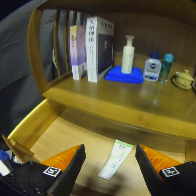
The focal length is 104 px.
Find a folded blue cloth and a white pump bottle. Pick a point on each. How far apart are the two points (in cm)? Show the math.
Folded blue cloth: at (124, 76), depth ≈ 34.2 cm
White pump bottle: at (128, 55), depth ≈ 33.3 cm
Offset in the image plane ≈ 9.3 cm
Depth offset = 34.2 − 33.3 = 0.9 cm
Straight-line distance = √(offset in the image plane² + depth offset²) = √(9.3² + 0.9²) = 9.3 cm
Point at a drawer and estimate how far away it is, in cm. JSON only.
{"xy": [34, 126], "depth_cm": 24.8}
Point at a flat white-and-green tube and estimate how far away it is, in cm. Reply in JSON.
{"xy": [115, 160], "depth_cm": 23.2}
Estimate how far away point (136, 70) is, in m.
0.406
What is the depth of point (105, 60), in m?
0.345
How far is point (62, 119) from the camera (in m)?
0.345
